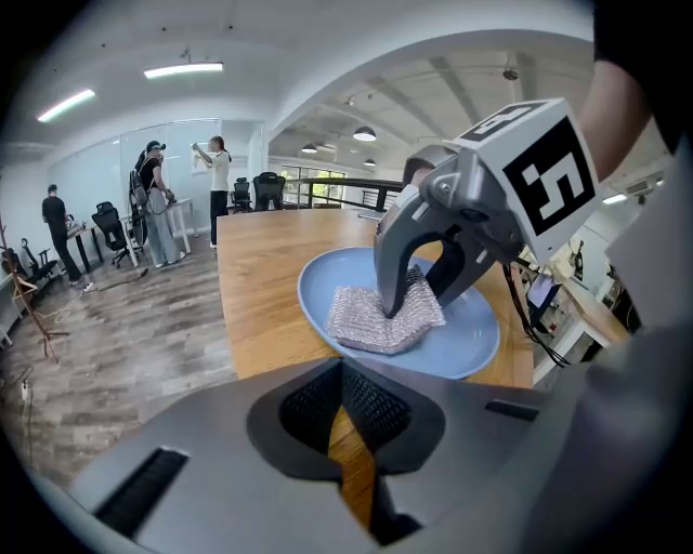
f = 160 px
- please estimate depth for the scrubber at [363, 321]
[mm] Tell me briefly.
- 152 millimeters from the camera.
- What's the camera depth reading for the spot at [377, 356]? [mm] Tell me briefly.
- 136 millimeters from the camera.
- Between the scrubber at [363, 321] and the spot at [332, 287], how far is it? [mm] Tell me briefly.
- Looks like 86 millimeters.
